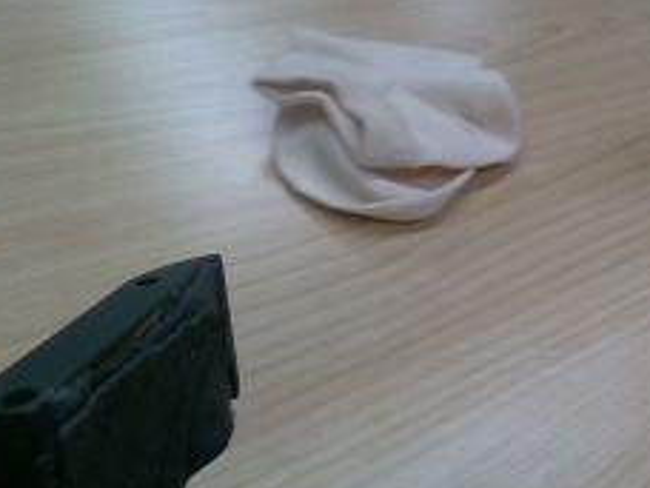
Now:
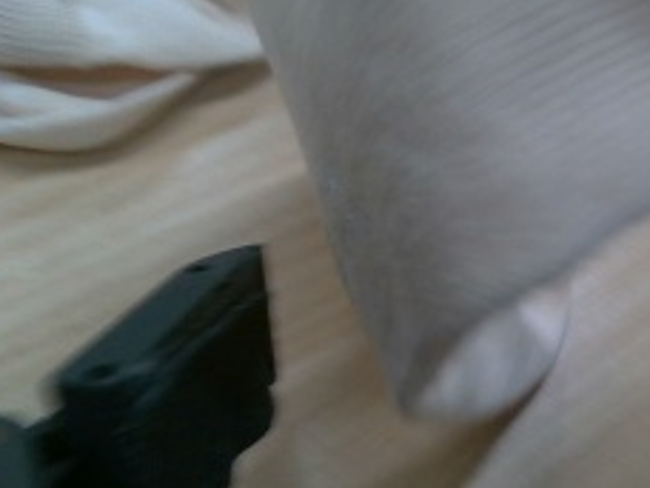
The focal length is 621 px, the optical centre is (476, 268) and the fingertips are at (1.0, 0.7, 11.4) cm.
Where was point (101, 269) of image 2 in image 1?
[443, 294]
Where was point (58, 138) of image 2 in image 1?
[405, 213]
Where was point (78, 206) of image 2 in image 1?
[419, 256]
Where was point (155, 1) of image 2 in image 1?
[445, 124]
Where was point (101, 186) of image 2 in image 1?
[428, 243]
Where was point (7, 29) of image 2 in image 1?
[380, 146]
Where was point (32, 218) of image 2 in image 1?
[394, 263]
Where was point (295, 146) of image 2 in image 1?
[538, 217]
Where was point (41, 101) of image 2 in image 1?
[395, 190]
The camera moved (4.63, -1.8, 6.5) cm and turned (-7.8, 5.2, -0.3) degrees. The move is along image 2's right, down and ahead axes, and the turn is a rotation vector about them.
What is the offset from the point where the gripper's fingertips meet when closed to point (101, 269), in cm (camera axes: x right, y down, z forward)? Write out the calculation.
Match in image 1: (443, 294)
Lens distortion: small
Without the rotation = (443, 294) rotated by (7.8, -5.2, 0.3) degrees = (386, 209)
Disparity in x = 386 - 101 = 285 px
Pixels from centre = 386 - 476 = -90 px
Depth = (focal length · move right - pixels from centre · move ahead) / disparity = (621 · 4.63 - (-90) · 6.5) / 285 = (2875.23 - (-585)) / 285 = 3460.23 / 285 = 12.1 cm
Right of the camera = (x - centre x) · depth / focal length = (101 - 476) · 12.1 / 621 = -7.3 cm
Down from the camera = (y - centre y) · depth / focal length = (269 - 268) · 12.1 / 621 = 0.0 cm
Offset = (right, down, depth) - fingertips = (-7.3, 0.0, 12.1) - (1.0, 0.7, 11.4) = (-8.3, -0.7, 0.7) cm
Between the fingers? no
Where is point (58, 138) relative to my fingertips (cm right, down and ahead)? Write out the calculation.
Match in image 1: (405, 213)
Lens distortion: small
Without the rotation = (405, 213) rotated by (7.8, -5.2, 0.3) degrees = (345, 124)
Disparity in x = 345 - 58 = 287 px
Pixels from centre = 345 - 476 = -131 px
Depth = (focal length · move right - pixels from centre · move ahead) / disparity = (621 · 4.63 - (-131) · 6.5) / 287 = (2875.23 - (-851.5)) / 287 = 3726.73 / 287 = 13.0 cm
Right of the camera ≈ -8.9 cm
Down from the camera ≈ -2.8 cm
Offset = (right, down, depth) - fingertips = (-8.9, -2.8, 13.0) - (1.0, 0.7, 11.4) = (-9.9, -3.5, 1.6) cm
Between the fingers? no
